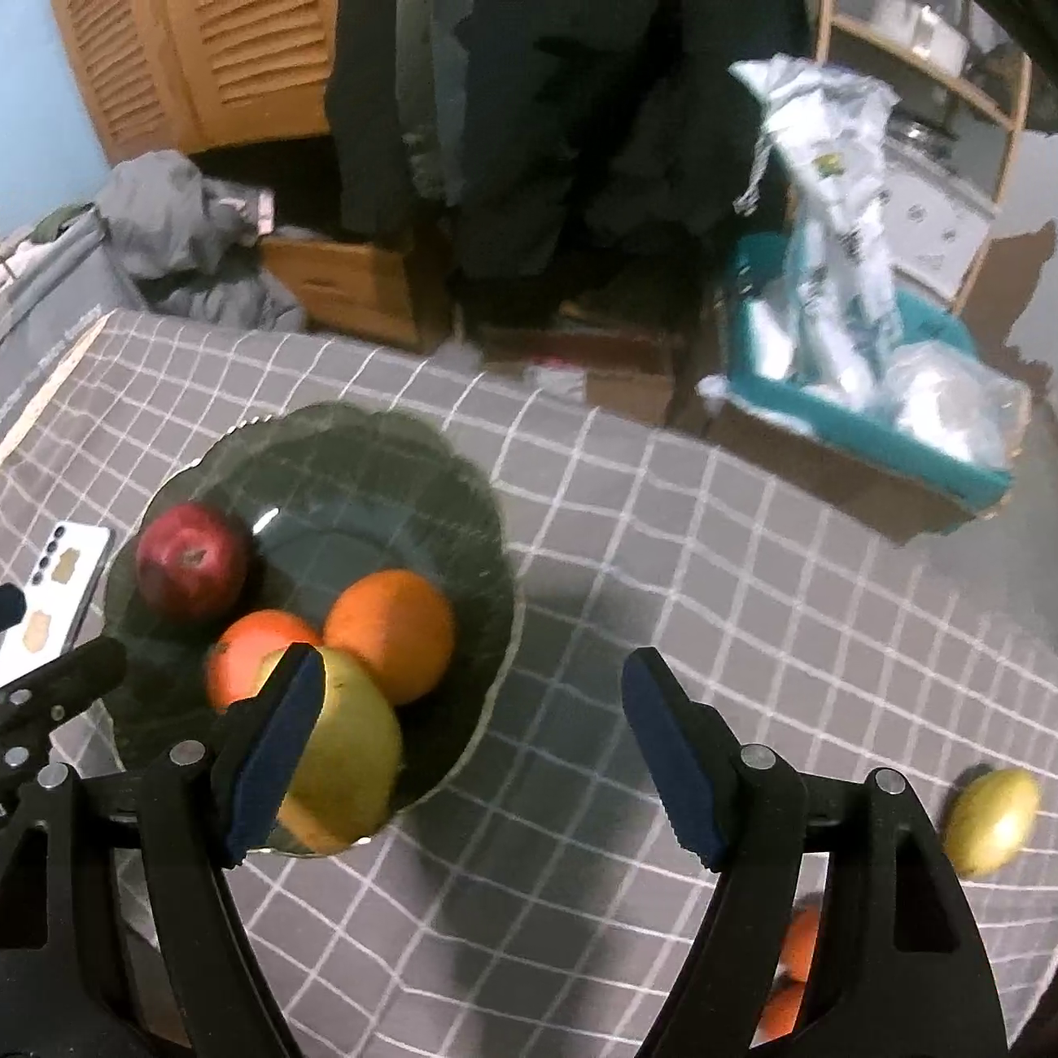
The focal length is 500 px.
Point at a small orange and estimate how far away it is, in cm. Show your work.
Location: (395, 622)
Opposite edges: (349, 587), (444, 672)
Apparent span = sqrt((444 - 349)^2 + (672 - 587)^2) = 127 px
Actual span: about 5.6 cm
Distance = focal length * actual span / apparent span = 500 * 5.6 / 127 = 22.0 cm
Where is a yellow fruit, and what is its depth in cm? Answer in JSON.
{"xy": [336, 802], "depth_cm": 15.0}
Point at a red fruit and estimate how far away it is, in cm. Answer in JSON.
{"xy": [191, 560], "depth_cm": 23.8}
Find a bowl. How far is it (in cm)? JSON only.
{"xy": [340, 494], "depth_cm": 29.6}
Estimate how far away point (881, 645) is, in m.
0.227
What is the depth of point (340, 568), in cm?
28.7
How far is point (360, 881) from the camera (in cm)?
19.5
